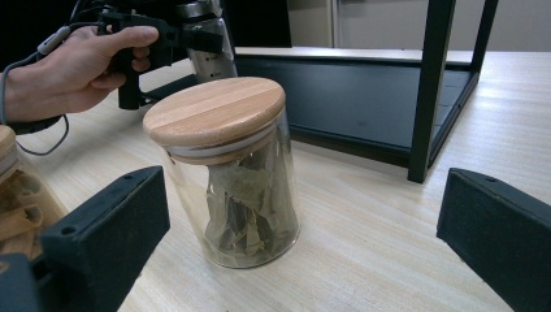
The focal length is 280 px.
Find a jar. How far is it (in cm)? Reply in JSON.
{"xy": [217, 126], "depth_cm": 9.4}
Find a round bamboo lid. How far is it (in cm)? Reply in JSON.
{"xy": [224, 109], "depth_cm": 10.4}
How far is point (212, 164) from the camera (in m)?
0.101
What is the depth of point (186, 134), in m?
0.094
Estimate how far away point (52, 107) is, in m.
0.308
